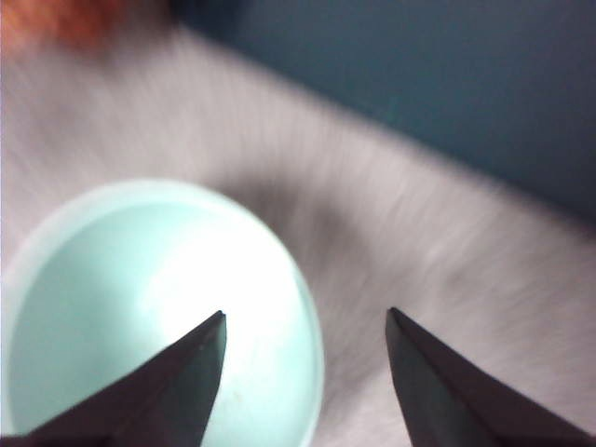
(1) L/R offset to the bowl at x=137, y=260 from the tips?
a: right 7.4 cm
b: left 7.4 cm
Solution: b
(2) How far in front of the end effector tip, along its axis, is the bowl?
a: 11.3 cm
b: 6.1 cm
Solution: b
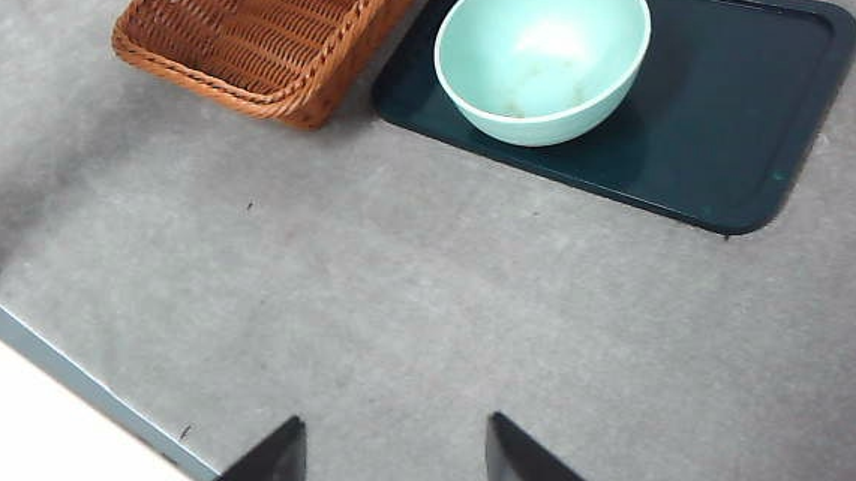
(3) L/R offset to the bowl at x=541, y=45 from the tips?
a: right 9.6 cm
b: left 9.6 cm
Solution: a
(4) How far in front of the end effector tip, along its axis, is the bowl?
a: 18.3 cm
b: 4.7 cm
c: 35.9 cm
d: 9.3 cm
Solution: c
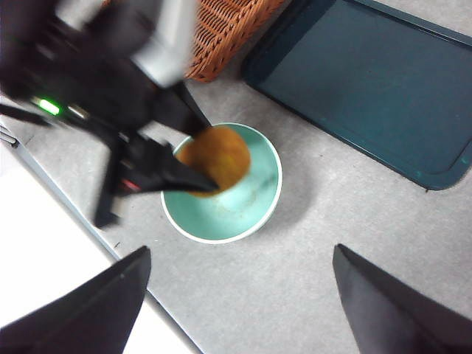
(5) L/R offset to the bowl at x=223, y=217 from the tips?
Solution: Left 2.0 cm
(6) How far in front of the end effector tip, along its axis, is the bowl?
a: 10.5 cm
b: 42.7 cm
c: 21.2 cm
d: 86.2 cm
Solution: c
